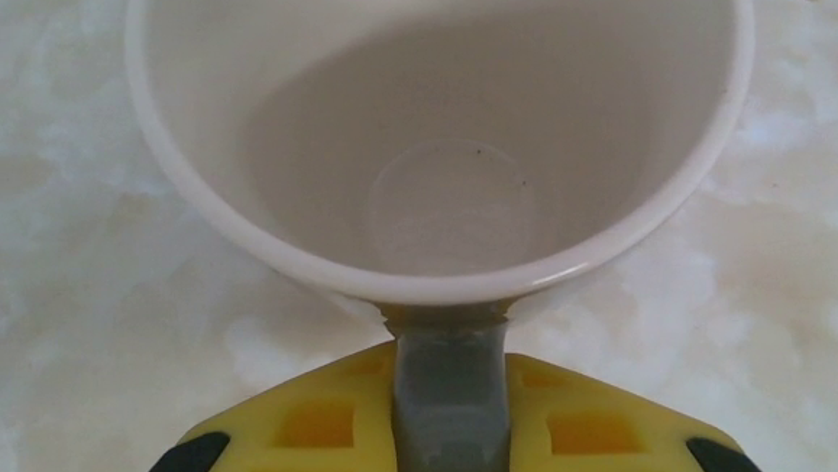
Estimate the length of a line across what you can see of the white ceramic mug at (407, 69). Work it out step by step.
True size: about 7.8 cm
Edge pixels: (129, 69), (748, 69)
Size in the image = 748 - 129 = 619 px
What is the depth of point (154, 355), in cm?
16.2
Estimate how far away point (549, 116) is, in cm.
13.2
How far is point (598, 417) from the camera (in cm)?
7.0
